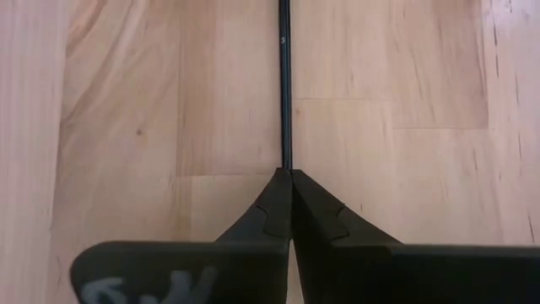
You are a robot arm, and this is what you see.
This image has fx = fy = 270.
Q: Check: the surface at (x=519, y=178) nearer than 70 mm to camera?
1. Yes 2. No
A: 2
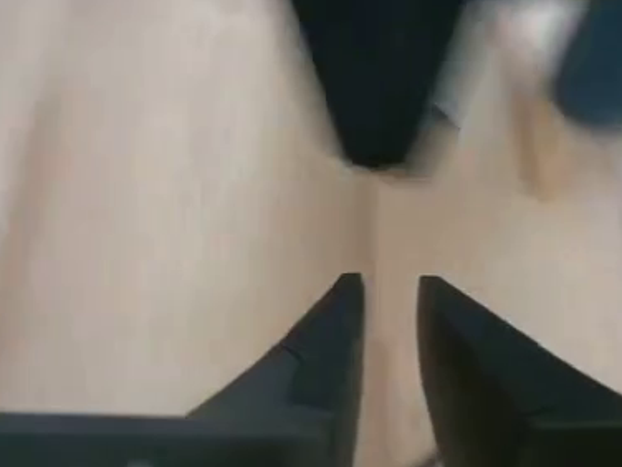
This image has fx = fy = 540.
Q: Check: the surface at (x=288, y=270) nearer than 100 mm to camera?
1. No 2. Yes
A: 1
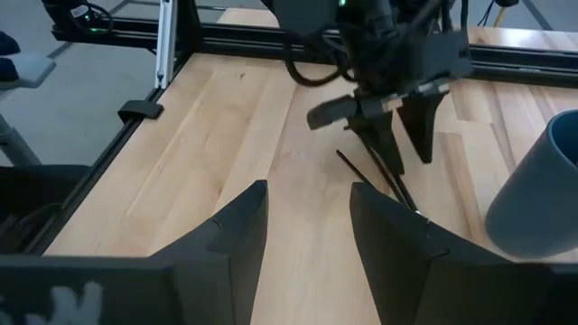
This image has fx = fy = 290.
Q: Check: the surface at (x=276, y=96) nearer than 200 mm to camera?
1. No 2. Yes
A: 1
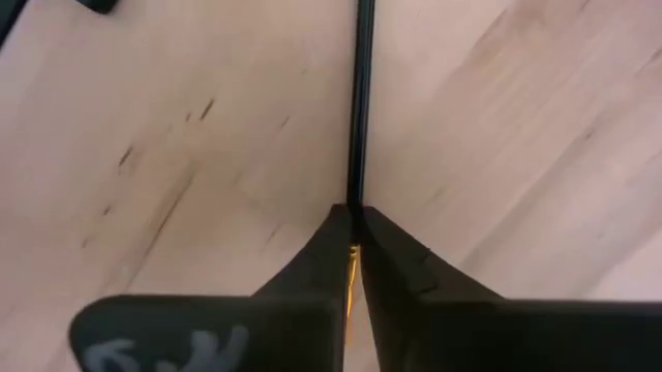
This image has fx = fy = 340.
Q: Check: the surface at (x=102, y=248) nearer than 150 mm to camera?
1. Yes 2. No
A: 1
